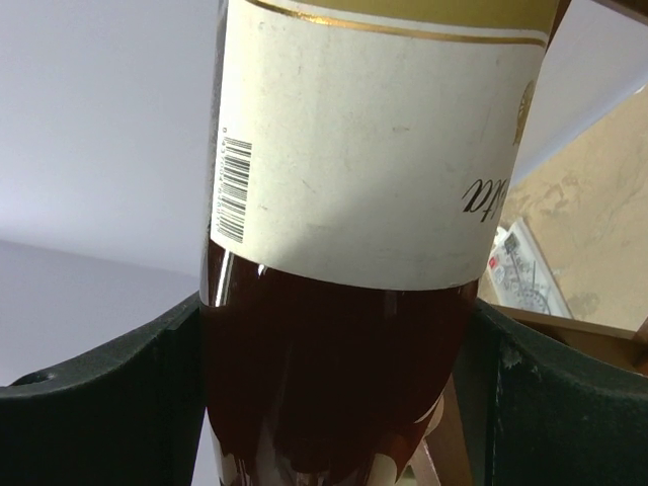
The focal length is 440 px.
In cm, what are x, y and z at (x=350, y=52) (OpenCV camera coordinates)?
(0.5, -3.3, 7.6)

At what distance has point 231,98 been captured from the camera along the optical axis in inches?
3.49

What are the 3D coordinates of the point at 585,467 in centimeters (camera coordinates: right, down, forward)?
(3.9, 3.4, 6.4)

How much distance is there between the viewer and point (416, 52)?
0.248 feet

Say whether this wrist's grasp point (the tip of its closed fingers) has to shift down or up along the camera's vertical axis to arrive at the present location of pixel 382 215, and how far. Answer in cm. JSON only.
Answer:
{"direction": "up", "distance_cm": 2.3}

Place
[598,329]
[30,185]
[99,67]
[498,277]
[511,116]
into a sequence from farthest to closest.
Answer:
[30,185] > [498,277] > [99,67] > [598,329] > [511,116]

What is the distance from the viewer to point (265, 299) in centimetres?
9.4

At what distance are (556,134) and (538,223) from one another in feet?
0.332

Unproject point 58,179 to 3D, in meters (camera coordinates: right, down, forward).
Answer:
(-0.383, -0.091, 0.644)

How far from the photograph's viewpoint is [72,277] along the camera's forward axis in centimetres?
87.6

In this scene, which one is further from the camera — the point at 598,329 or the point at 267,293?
the point at 598,329

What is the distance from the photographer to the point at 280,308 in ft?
0.306

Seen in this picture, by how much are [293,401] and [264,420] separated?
0.011 metres

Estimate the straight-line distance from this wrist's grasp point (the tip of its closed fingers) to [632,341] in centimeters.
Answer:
28.4

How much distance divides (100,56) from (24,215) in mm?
458

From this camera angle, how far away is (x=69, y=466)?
0.064m

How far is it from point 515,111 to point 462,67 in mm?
18

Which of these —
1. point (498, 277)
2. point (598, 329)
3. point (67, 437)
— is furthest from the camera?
point (498, 277)

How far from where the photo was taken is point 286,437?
106 millimetres

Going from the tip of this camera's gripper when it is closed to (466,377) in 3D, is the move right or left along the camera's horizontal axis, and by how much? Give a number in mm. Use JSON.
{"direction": "right", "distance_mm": 36}

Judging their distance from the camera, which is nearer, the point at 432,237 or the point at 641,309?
the point at 432,237

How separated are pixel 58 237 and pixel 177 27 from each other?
593 mm

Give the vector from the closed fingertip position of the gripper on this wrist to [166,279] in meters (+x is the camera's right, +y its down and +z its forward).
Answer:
(-0.333, 0.060, 0.783)

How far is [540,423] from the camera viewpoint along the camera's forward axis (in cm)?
7.7

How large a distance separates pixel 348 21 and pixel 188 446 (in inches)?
4.14

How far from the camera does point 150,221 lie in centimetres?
73.6

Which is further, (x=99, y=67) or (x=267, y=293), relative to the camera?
(x=99, y=67)
